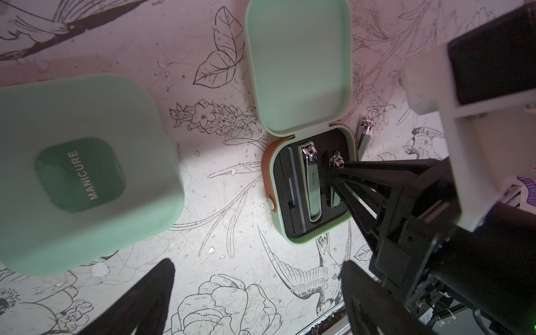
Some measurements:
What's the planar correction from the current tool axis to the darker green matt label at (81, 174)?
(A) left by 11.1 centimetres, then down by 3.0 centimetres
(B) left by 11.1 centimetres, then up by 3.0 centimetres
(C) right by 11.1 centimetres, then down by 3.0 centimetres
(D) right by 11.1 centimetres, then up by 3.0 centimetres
(B) left by 11.1 centimetres, then up by 3.0 centimetres

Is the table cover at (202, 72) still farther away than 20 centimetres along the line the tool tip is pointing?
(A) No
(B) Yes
(A) No

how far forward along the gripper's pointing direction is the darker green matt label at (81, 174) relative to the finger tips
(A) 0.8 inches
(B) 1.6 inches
(B) 1.6 inches

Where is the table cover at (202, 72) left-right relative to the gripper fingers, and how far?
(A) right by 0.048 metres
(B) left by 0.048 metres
(B) left by 0.048 metres

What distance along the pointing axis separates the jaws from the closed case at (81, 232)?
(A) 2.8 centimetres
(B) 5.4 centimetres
(A) 2.8 centimetres

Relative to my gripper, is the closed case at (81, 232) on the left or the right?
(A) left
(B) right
(A) left

